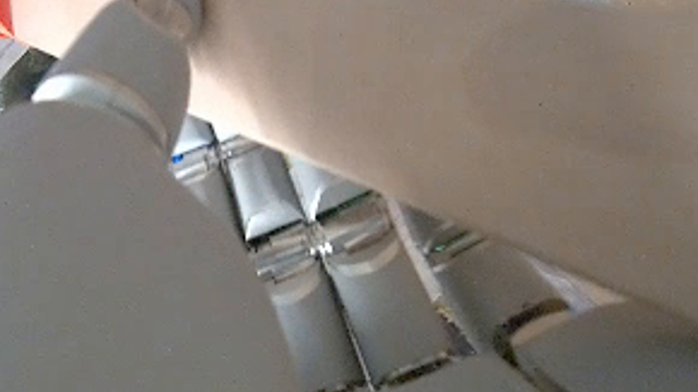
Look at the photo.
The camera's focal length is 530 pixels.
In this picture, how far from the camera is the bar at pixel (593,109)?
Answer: Depth: 7.8 centimetres.
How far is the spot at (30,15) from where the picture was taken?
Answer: It's 18.9 centimetres away.
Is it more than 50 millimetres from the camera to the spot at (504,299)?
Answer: yes
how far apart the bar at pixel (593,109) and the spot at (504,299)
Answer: roughly 3.4 centimetres
